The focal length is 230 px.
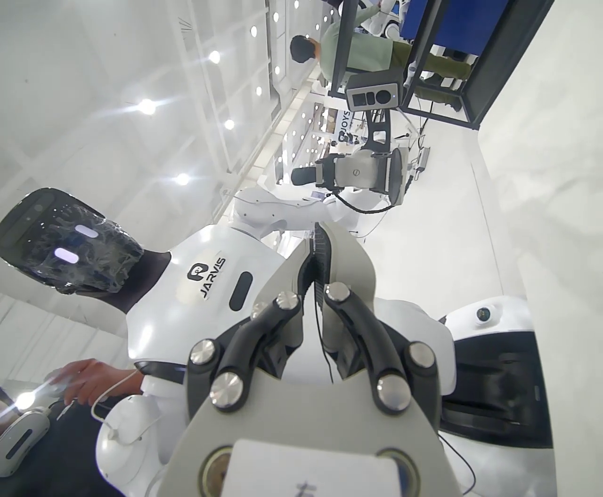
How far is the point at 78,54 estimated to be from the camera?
7.438 ft

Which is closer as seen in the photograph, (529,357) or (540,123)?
(540,123)

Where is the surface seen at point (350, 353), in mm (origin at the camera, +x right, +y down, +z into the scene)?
(15, 41, 79)

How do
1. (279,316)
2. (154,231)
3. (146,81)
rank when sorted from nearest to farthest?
1. (279,316)
2. (146,81)
3. (154,231)

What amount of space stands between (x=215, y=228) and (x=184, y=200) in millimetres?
4634

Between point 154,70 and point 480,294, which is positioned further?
point 154,70

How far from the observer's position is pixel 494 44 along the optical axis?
3.274 ft

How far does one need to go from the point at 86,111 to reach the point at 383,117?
393.2cm

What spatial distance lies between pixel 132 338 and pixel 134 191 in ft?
13.438

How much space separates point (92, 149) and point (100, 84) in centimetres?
83.0

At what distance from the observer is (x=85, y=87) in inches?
97.28

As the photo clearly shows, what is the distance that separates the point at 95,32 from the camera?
2316 millimetres

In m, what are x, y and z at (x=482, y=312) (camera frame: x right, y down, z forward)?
(0.559, 0.247, 0.712)

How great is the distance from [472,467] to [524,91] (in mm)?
942

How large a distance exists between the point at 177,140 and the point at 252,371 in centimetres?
477.6

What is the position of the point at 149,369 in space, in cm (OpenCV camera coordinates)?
(-26.0, 21.8, 34.7)

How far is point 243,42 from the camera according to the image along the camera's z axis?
450.9cm

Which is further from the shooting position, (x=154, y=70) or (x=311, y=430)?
(x=154, y=70)

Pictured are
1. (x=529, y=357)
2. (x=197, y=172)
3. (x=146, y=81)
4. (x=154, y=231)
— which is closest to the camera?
(x=529, y=357)

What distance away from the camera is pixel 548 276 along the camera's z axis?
0.871ft

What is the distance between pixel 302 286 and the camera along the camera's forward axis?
0.100m

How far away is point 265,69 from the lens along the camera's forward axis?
5.402 m

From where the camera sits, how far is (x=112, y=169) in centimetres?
310.5
